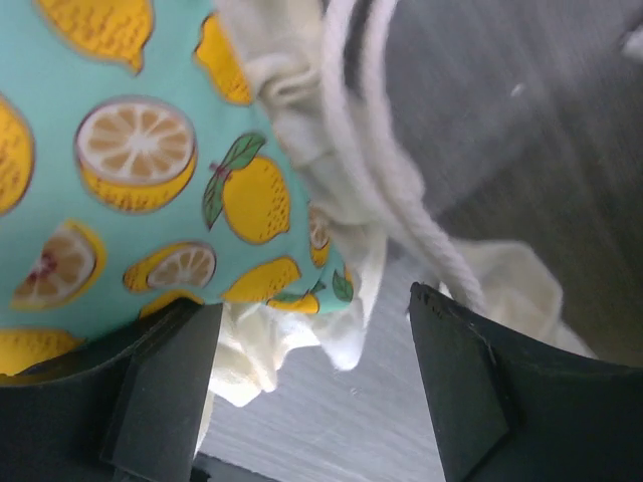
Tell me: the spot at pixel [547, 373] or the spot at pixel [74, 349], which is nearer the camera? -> the spot at pixel [547, 373]
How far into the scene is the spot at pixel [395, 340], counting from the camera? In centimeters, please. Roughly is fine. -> around 19 centimetres
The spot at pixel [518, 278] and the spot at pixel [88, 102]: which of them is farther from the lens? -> the spot at pixel [518, 278]
